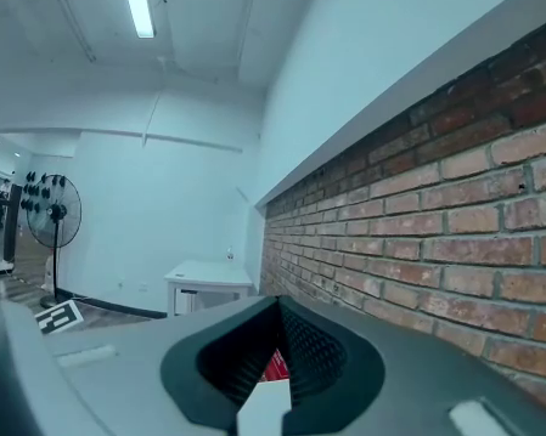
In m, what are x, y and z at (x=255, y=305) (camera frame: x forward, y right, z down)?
(0.099, -0.010, 0.050)

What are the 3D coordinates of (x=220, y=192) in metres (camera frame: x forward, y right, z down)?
(2.064, -0.603, -0.291)

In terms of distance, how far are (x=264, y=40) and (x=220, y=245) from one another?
7.656 ft

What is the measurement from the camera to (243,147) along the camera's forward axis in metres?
2.167

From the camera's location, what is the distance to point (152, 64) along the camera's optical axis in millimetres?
1906

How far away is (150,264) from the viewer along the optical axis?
5.959 feet

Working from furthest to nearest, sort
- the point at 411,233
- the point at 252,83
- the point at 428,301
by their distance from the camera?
the point at 252,83, the point at 411,233, the point at 428,301

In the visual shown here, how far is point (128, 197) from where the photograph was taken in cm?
181.2

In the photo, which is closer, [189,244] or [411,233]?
[411,233]

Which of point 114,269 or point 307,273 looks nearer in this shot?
point 307,273

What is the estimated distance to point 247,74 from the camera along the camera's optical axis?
6.617 feet

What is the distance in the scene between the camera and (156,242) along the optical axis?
185.4 cm

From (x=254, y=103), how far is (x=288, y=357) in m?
2.707

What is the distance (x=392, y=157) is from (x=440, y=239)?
0.270 meters

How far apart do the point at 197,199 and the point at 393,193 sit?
6.420ft

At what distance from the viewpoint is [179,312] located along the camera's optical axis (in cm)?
187.1

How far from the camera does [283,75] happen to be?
136.3 centimetres

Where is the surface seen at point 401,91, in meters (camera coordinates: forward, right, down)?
(0.303, 0.287, -0.281)

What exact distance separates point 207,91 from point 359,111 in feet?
8.097

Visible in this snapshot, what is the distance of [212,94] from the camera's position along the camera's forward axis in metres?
2.107

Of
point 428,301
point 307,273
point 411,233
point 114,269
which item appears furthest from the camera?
point 114,269

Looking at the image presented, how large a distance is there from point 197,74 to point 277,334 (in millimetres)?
3050

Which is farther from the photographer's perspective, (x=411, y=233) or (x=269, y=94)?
(x=269, y=94)
